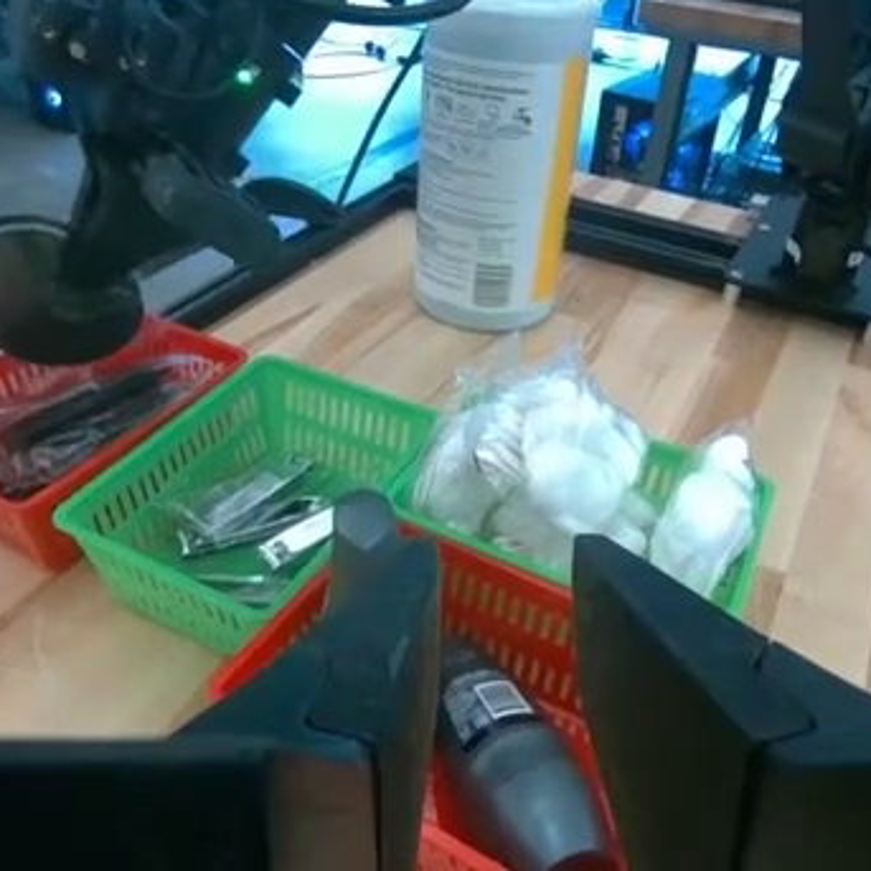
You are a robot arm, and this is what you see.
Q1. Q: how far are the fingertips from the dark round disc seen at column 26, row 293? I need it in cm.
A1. 36 cm

